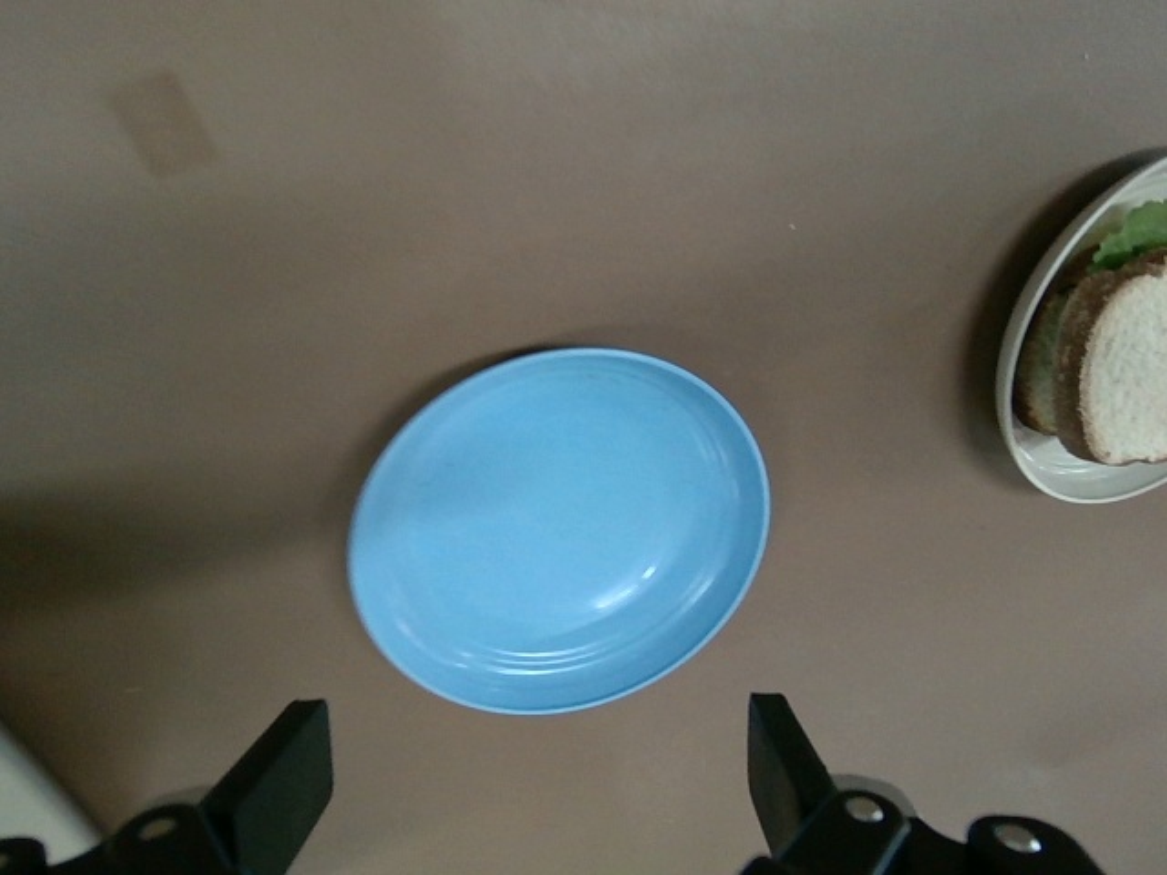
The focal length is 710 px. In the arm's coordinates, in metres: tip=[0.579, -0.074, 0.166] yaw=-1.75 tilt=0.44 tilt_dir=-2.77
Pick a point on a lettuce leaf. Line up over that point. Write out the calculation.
Lettuce leaf: pixel (1140, 236)
Going straight down, the gripper lands at: (473, 431)
Offset right in the picture ≈ 0.327 m
Offset up in the picture ≈ 0.065 m
Picture right, in the arm's axes = (cos(yaw), sin(yaw)) = (cos(-1.75), sin(-1.75)) = (-0.178, -0.984)
Picture up, in the arm's axes = (-sin(yaw), cos(yaw)) = (0.984, -0.178)
Move = offset right × picture right + offset up × picture up = 0.327 × (-0.178, -0.984) + 0.065 × (0.984, -0.178) = (0.006, -0.333) m
Goal = tip + move = (0.579, -0.074) + (0.006, -0.333) = (0.585, -0.407) m
Distance to move = √(0.006² + (-0.333)²) = 0.333 m
Lined up to begin with (within 0.02 m)? 0.333 ≥ 0.02, so no
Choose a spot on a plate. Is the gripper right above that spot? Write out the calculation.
Plate: pixel (560, 527)
Going straight down, the gripper lands at: (473, 431)
Offset right in the picture ≈ 0.038 m
Offset up in the picture ≈ -0.058 m
Picture right, in the arm's axes = (cos(yaw), sin(yaw)) = (cos(-1.75), sin(-1.75)) = (-0.178, -0.984)
Picture up, in the arm's axes = (-sin(yaw), cos(yaw)) = (0.984, -0.178)
Move = offset right × picture right + offset up × picture up = 0.038 × (-0.178, -0.984) + (-0.058) × (0.984, -0.178) = (-0.064, -0.027) m
Goal = tip + move = (0.579, -0.074) + (-0.064, -0.027) = (0.515, -0.101) m
Distance to move = √((-0.064)² + (-0.027)²) = 0.069 m
Lined up (within 0.02 m)? 0.069 ≥ 0.02, so no
